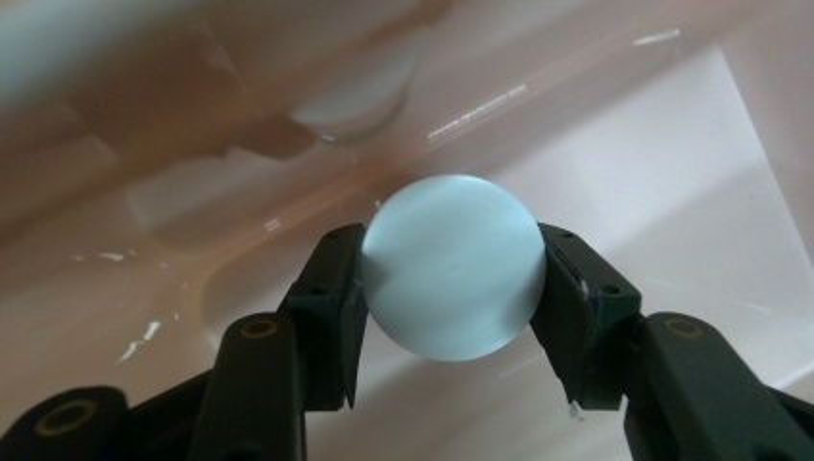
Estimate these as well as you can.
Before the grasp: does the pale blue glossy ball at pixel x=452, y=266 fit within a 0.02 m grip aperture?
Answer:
No
